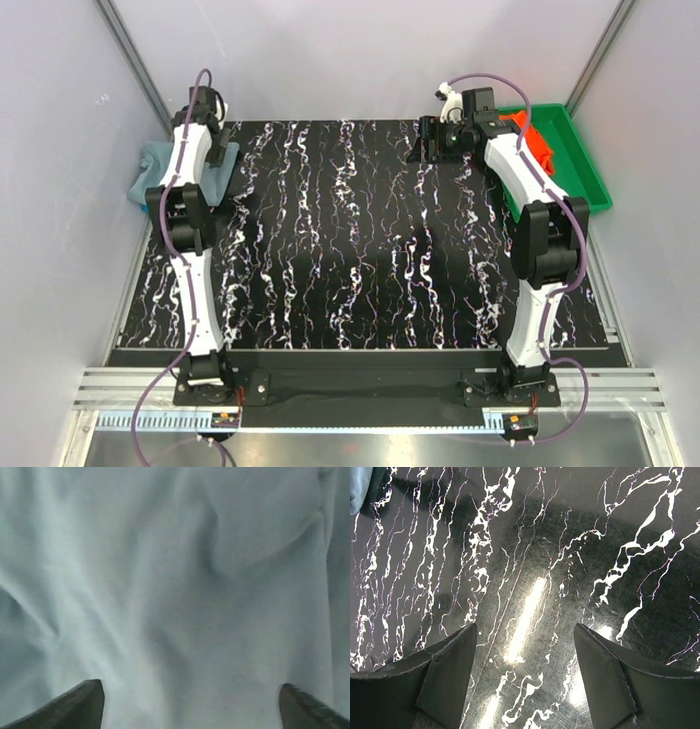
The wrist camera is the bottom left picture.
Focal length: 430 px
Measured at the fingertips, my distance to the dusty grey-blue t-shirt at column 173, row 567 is 5 cm.
